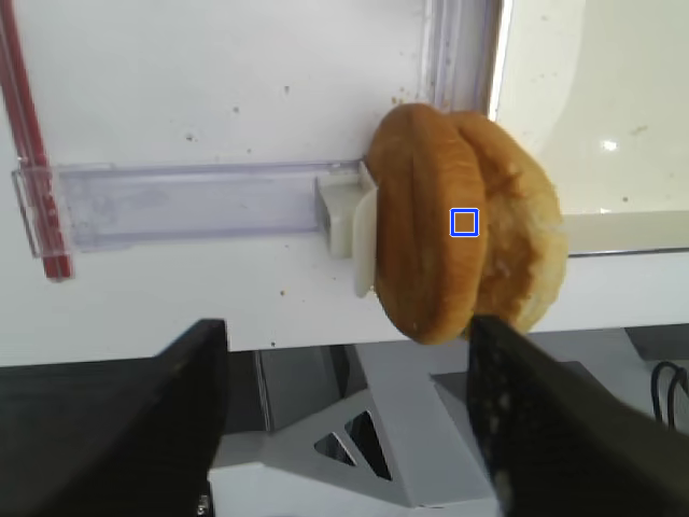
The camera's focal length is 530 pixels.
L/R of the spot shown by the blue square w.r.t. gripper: right
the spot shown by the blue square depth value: 15.4 cm
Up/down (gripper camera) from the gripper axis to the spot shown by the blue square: up
